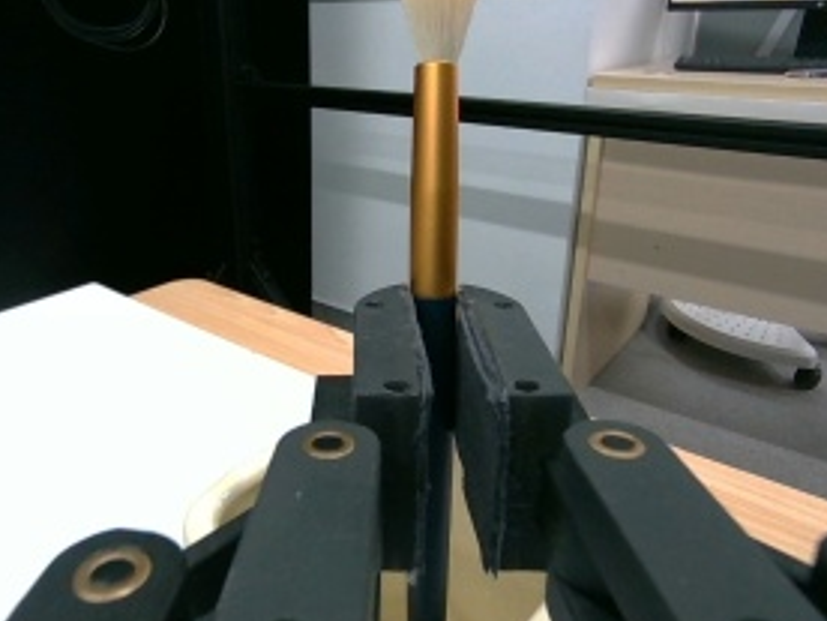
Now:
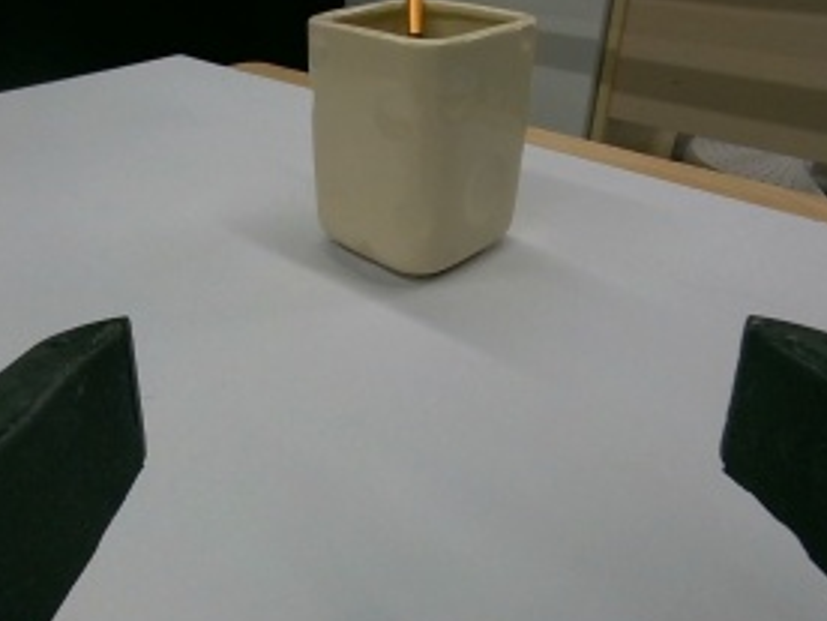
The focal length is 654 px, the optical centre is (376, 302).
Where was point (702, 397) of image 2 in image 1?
out of view
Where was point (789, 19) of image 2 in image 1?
[769, 189]
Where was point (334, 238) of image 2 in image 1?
out of view
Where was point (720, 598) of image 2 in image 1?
out of view
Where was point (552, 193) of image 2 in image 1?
hidden
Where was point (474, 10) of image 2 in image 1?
hidden
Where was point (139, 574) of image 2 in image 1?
out of view
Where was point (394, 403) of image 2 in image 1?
out of view
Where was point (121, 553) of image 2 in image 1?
out of view
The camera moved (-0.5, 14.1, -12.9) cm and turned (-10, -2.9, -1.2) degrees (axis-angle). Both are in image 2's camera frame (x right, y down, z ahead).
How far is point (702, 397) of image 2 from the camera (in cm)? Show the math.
Same point in image 1: out of view, so can't triangulate
Depth by eye ≈ 23.1 cm
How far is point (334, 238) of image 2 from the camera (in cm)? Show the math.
Same point in image 1: out of view, so can't triangulate
Depth by eye ≈ 32.2 cm
